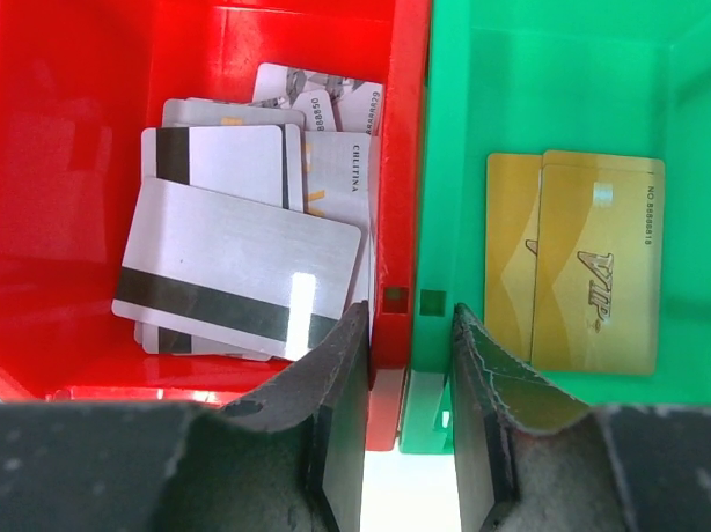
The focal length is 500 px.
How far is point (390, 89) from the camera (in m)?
0.13
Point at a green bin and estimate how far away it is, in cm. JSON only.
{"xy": [686, 69], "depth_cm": 20.1}
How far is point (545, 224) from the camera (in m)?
0.20
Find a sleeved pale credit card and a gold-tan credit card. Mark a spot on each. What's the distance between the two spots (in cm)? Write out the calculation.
Sleeved pale credit card: pixel (600, 222), depth ≈ 20.5 cm
Gold-tan credit card: pixel (511, 168), depth ≈ 20.4 cm
Gap in the image plane ≈ 4.3 cm
Depth gap = 20.5 − 20.4 = 0.1 cm
Total distance = √(gap in the image plane² + depth gap²) = √(4.3² + 0.1²) = 4.3 cm
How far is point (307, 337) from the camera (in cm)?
18.2
